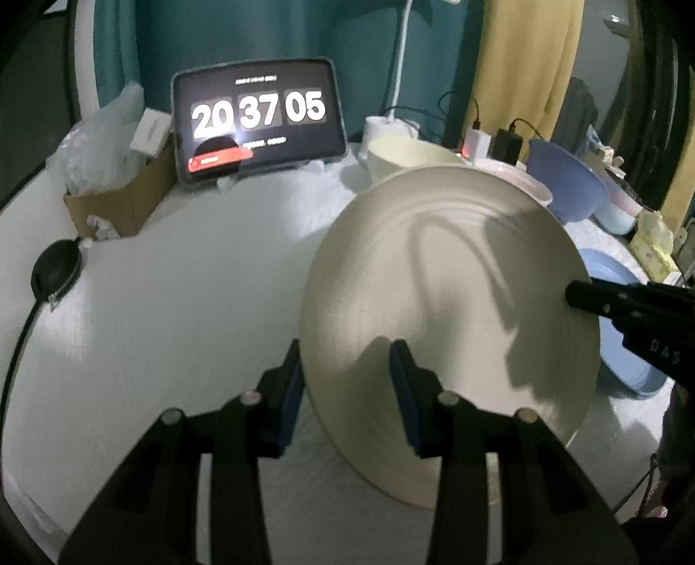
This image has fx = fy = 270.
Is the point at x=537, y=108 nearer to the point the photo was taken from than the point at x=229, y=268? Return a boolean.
false
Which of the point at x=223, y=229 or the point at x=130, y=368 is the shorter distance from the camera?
the point at x=130, y=368
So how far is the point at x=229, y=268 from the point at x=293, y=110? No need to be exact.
0.26 meters
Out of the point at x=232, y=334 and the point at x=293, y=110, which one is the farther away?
the point at x=293, y=110
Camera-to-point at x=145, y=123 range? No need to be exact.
0.20 meters
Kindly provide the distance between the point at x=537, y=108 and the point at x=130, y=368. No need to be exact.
0.71 meters
